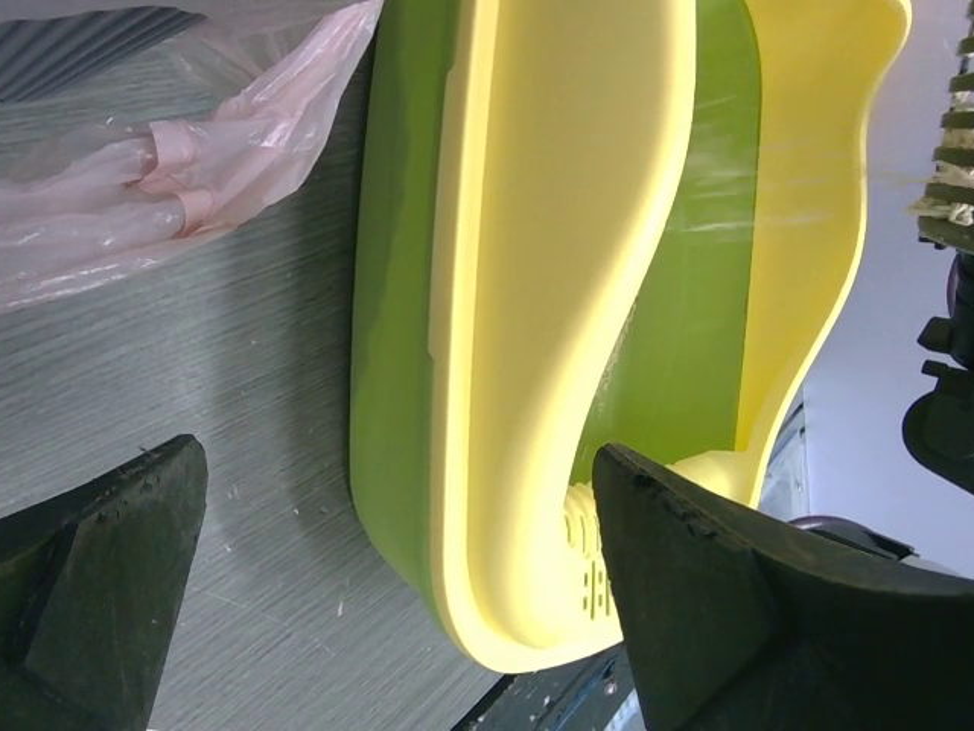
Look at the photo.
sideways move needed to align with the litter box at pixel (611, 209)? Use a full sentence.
The lateral move that lines the hand up with the litter box is 6.6 cm to the right.

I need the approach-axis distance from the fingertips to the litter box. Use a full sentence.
In the pointing direction, the distance still to close between the jaws and the litter box is 8.8 cm.

